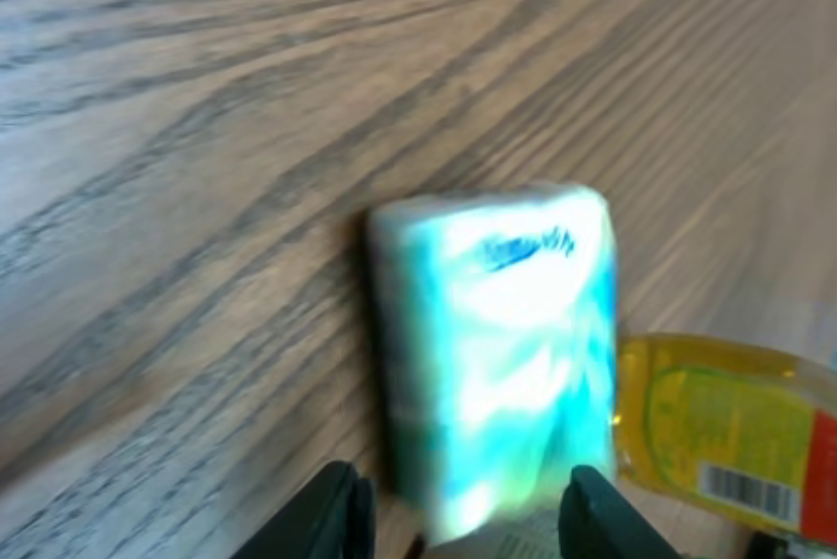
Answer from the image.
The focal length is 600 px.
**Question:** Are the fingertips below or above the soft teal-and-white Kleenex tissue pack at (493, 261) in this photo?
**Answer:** In the photo, the fingertips are below the soft teal-and-white Kleenex tissue pack at (493, 261).

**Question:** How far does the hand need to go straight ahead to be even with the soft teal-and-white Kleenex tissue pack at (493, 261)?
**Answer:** It's 4.6 cm.

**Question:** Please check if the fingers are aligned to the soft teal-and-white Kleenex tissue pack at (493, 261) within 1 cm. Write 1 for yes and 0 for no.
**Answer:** 0

